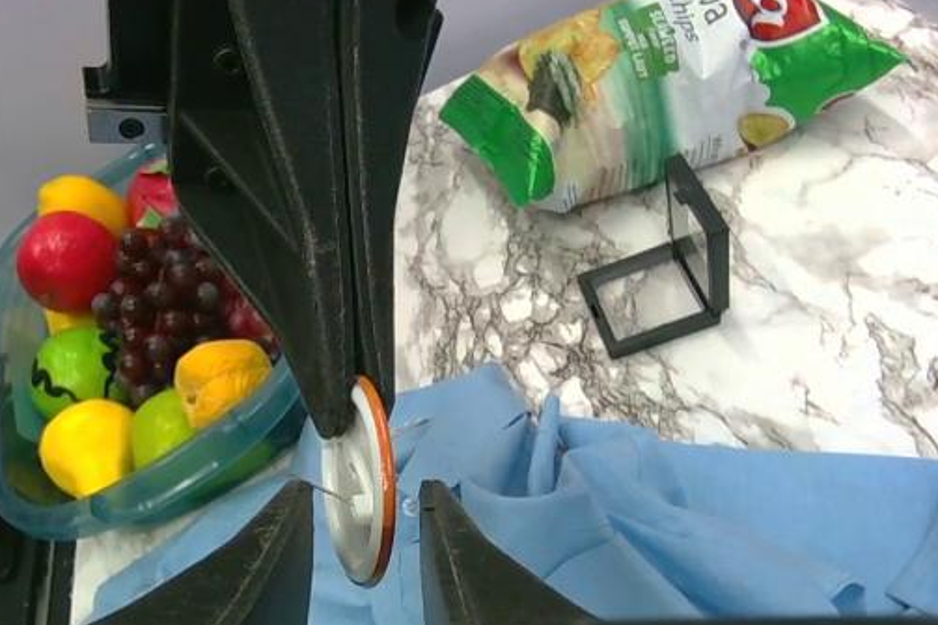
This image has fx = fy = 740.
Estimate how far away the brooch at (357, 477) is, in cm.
14.8
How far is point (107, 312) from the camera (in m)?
0.548
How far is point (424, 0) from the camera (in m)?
0.137
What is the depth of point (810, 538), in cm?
35.5
